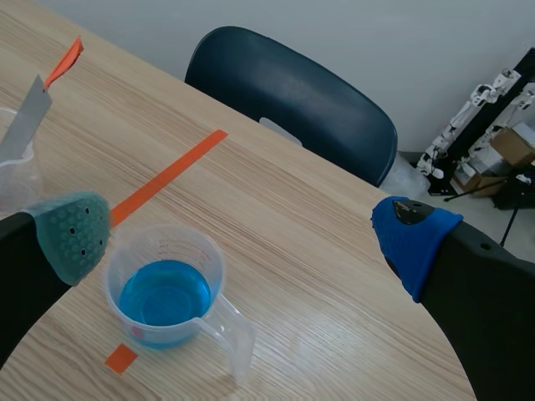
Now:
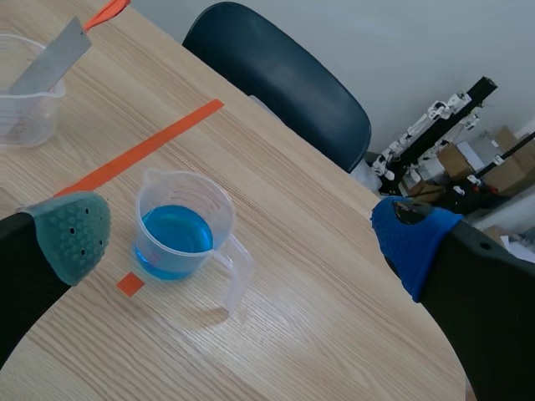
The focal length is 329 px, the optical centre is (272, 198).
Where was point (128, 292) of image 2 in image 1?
[118, 369]
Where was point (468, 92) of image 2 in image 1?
[515, 68]
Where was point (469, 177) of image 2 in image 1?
[533, 163]
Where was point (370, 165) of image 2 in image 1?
[415, 166]
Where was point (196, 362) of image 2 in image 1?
out of view
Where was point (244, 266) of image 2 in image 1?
[239, 333]
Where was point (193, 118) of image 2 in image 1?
[193, 154]
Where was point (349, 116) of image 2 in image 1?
[370, 122]
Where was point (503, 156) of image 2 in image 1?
out of view
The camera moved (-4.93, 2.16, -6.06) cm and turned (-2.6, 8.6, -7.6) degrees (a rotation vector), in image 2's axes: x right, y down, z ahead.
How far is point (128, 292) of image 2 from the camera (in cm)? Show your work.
Match in image 1: (118, 369)
Lens distortion: small
Corrected for the turn = (118, 369) rotated by (2.6, -8.6, 7.6) degrees = (34, 339)
Parallax in x = 34 - 128 = -94 px
Pixels from centre = 34 - 272 = -238 px
Depth = (focal length * move right - pixels from centre * move ahead) / parallax = (329 * (-4.93) - (-238) * (-6.06)) / (-94) = (-1621.97 - 1442.28) / (-94) = -3064.25 / (-94) = 32.6 cm
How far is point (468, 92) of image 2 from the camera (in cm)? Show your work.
Match in image 1: (515, 68)
Lens distortion: small
Corrected for the turn = (515, 68) rotated by (2.6, -8.6, 7.6) degrees = (463, 92)
Parallax in x = 463 - 468 = -5 px, too small to triangulate
Estimated depth: about 153.3 cm
